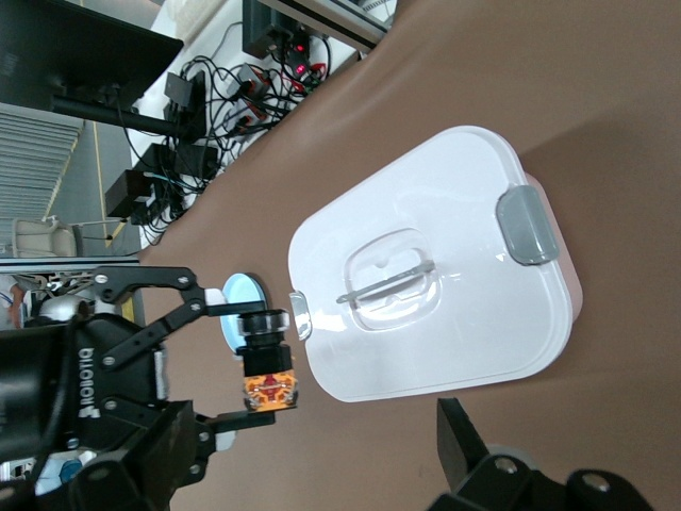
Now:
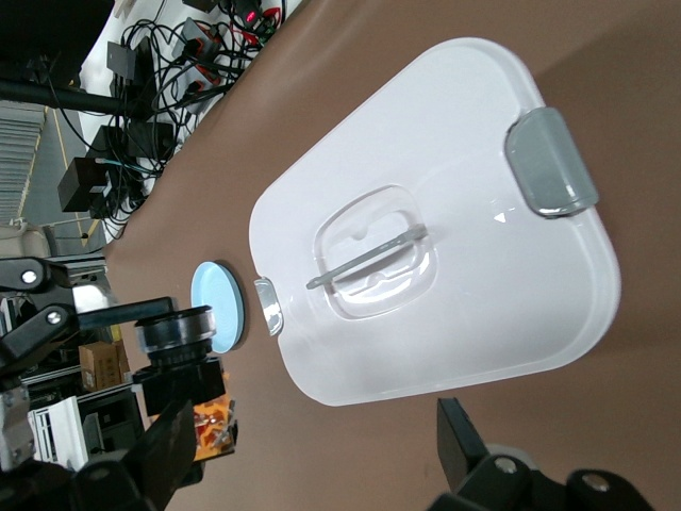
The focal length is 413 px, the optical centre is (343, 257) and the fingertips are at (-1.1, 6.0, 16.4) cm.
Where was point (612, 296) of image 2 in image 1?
[565, 326]
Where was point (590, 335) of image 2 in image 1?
[548, 354]
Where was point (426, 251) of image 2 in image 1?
[433, 281]
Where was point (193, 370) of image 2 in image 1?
[274, 350]
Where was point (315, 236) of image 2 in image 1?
[345, 262]
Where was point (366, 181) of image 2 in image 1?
[390, 223]
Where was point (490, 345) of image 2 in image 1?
[476, 357]
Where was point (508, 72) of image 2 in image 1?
[501, 156]
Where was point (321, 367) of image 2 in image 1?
[341, 368]
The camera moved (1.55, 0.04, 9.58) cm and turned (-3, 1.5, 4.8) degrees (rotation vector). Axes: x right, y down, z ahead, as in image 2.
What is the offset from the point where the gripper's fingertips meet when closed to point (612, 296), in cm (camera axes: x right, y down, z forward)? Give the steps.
In image 1: (565, 326)
Lens distortion: small
Corrected for the turn = (565, 326) rotated by (3, -1.5, -4.8) degrees = (554, 285)
Shift in x = 554 - 612 = -58 px
Pixels from centre = 554 - 343 = 211 px
Depth = (focal length × move right - pixels from centre × move ahead) / shift = (413 × 1.55 - 211 × 9.58) / (-58) = (640.15 - 2021.38) / (-58) = -1381.23 / (-58) = 23.8 cm
Right of the camera ≈ 15.7 cm
Down from the camera ≈ 2.3 cm
From the fingertips = (right, down, depth) - fingertips = (15.7, 2.3, 23.8) - (-1.1, 6.0, 16.4) = (16.8, -3.7, 7.4) cm
If I closed now, would that point be between the fingertips? no
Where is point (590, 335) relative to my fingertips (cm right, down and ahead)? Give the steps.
In image 1: (548, 354)
Lens distortion: small
Corrected for the turn = (548, 354) rotated by (3, -1.5, -4.8) degrees = (539, 314)
Shift in x = 539 - 590 = -51 px
Pixels from centre = 539 - 343 = 196 px
Depth = (focal length × move right - pixels from centre × move ahead) / shift = (413 × 1.55 - 196 × 9.58) / (-51) = (640.15 - 1877.68) / (-51) = -1237.53 / (-51) = 24.3 cm
Right of the camera ≈ 14.7 cm
Down from the camera ≈ 4.7 cm
From the fingertips = (right, down, depth) - fingertips = (14.7, 4.7, 24.3) - (-1.1, 6.0, 16.4) = (15.8, -1.3, 7.9) cm
If I closed now, would that point be between the fingertips? no
